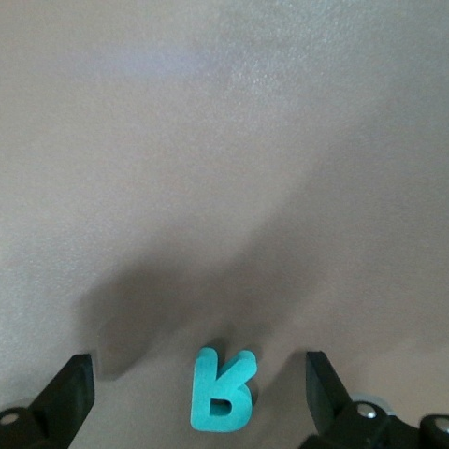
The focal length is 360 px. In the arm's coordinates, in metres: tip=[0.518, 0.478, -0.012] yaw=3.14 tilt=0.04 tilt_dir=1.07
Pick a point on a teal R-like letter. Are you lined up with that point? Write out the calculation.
Teal R-like letter: at (223, 404)
Going straight down, the gripper lands at: (199, 357)
Gap right in the image ≈ 0.010 m
Gap up in the image ≈ -0.015 m
Image right, in the arm's axes = (cos(yaw), sin(yaw)) = (cos(3.14), sin(3.14)) = (-1.000, 0.002)
Image up, in the arm's axes = (-sin(yaw), cos(yaw)) = (-0.002, -1.000)
Move = gap right × image right + gap up × image up = 0.010 × (-1.000, 0.002) + (-0.015) × (-0.002, -1.000) = (-0.010, 0.015) m
Goal = tip + move = (0.518, 0.478) + (-0.010, 0.015) = (0.508, 0.493) m
Length of the move = √((-0.010)² + 0.015²) = 0.018 m
Lined up (within 0.02 m)? 0.018 < 0.02, so yes
